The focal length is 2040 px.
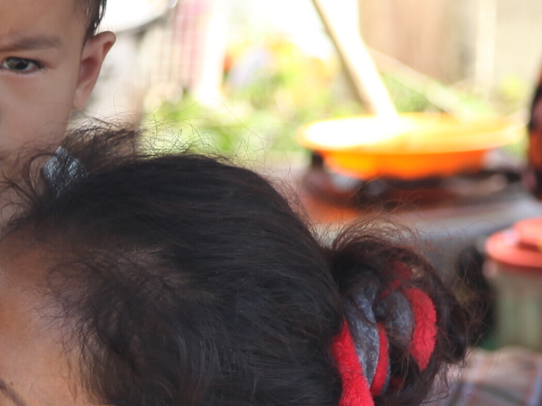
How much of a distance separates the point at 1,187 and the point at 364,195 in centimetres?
249

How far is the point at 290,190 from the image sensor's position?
1.39 meters

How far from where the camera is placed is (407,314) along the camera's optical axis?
4.45 ft

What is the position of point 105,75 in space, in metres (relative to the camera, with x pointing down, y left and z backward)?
(-0.30, 0.38, -4.73)

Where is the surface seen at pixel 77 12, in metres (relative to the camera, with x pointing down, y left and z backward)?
(-0.14, 0.14, -1.47)

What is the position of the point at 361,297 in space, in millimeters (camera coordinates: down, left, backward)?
(62, -59, -1340)

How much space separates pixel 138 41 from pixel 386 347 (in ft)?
12.4

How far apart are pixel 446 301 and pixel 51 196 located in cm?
29

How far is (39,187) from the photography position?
1342mm

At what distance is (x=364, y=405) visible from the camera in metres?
1.29

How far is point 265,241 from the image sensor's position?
4.20 ft

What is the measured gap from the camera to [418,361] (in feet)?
4.48

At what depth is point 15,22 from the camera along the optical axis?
1.42 meters

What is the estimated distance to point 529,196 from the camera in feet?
13.6

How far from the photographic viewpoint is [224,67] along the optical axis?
22.0ft

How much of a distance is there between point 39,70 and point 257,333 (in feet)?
0.98
